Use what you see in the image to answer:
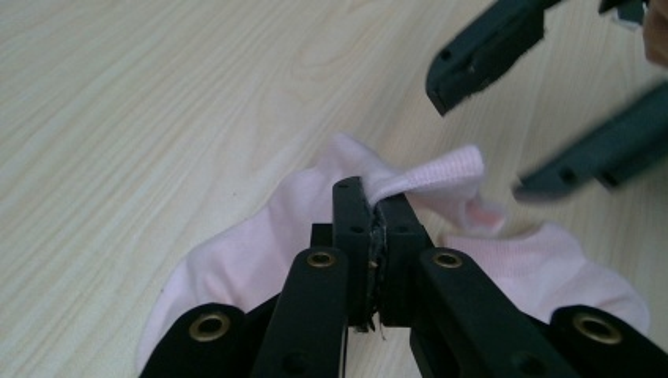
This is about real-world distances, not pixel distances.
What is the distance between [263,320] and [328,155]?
0.447 feet

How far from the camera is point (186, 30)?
250mm

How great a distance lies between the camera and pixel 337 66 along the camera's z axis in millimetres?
240

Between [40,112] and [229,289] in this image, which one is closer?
[229,289]

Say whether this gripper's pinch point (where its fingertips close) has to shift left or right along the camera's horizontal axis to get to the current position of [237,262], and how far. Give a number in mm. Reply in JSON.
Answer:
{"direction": "left", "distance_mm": 56}

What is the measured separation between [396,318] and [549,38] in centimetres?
29.1

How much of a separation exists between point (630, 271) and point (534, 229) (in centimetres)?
5.3

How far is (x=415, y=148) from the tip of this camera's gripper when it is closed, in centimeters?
10.7

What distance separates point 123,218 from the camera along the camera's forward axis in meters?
0.175

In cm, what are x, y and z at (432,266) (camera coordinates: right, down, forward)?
(2.1, 1.6, 7.1)

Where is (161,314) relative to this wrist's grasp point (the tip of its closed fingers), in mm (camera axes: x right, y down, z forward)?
(-86, 49, 38)

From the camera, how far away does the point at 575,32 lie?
28.0 centimetres

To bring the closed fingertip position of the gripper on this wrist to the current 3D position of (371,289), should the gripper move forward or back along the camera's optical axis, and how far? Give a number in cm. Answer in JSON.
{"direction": "back", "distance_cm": 2.8}

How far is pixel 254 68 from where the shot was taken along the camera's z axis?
23.4 cm

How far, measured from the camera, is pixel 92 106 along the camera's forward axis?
21.0cm

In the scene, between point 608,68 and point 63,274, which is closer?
point 63,274

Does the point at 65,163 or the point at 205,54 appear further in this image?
the point at 205,54

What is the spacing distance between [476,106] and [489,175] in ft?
0.182

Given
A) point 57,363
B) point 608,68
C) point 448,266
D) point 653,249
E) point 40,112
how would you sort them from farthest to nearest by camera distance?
point 608,68 → point 40,112 → point 653,249 → point 57,363 → point 448,266

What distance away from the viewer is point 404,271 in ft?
0.269

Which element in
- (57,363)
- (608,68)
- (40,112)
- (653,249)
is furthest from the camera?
(608,68)

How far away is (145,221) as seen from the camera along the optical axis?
175mm

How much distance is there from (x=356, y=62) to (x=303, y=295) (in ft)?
0.699

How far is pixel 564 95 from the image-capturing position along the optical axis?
24.1cm

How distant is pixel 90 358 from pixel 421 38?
280 millimetres

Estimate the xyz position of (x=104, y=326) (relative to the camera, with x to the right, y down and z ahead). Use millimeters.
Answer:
(-100, 61, 149)

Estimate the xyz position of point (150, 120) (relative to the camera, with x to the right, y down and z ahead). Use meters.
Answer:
(-0.111, -0.041, 0.207)
